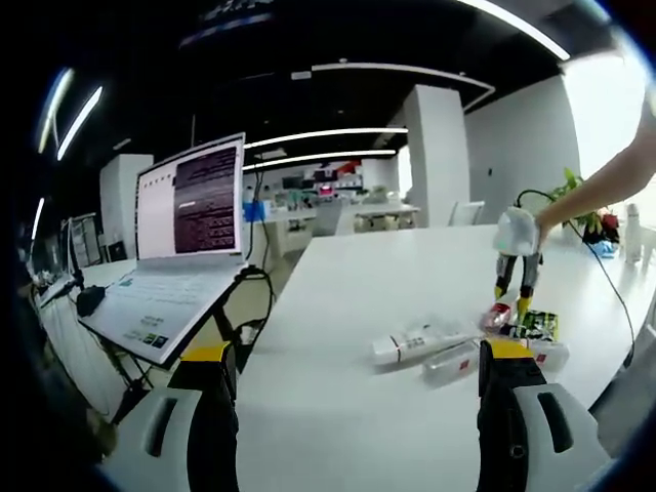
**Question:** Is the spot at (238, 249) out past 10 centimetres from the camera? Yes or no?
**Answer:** yes

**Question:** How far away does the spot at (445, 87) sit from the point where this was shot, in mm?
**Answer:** 2213 millimetres

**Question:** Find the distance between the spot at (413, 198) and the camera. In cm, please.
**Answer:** 315.6 centimetres

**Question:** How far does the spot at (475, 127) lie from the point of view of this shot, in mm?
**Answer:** 2685 millimetres

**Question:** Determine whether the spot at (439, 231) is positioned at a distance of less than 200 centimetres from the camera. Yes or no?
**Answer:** yes

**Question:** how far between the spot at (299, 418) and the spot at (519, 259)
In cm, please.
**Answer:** 76.2 centimetres

